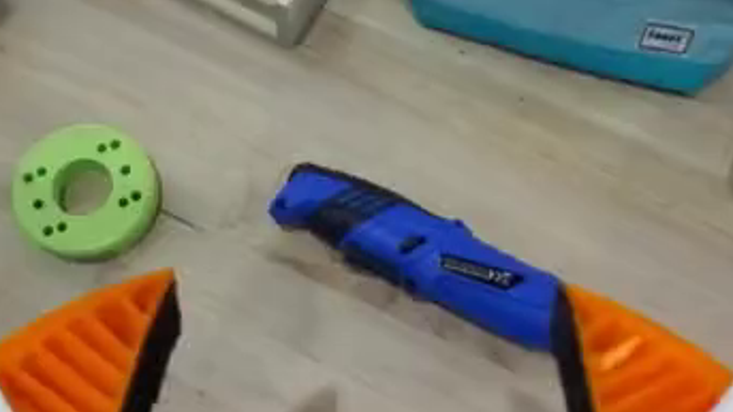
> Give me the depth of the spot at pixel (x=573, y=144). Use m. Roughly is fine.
0.54 m
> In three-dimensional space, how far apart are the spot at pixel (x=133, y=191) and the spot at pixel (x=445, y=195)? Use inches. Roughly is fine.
8 in
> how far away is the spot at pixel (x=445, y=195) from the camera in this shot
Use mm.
521 mm
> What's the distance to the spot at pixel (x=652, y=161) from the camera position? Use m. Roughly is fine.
0.54 m
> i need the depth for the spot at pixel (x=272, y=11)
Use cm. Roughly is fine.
54 cm
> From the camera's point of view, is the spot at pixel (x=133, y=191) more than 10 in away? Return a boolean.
True
